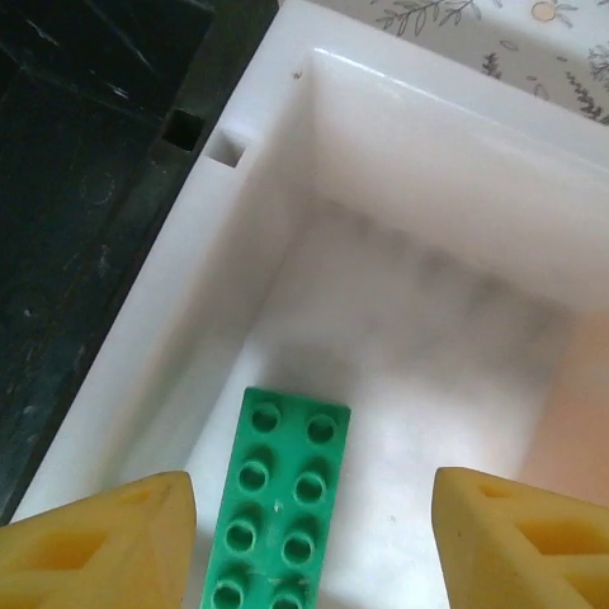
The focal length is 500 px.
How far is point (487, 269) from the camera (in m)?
0.17
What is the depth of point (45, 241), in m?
0.17
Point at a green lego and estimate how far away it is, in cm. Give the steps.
Location: (277, 501)
Endpoints: (223, 497), (330, 518)
Size in pixels = sqrt((330 - 223)**2 + (518 - 497)**2) = 109 px
Real size ~ 3.0 cm
Distance from the camera = focal length * real size / size in pixels = 500 * 3.0 / 109 = 13.8 cm
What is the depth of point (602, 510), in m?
0.07
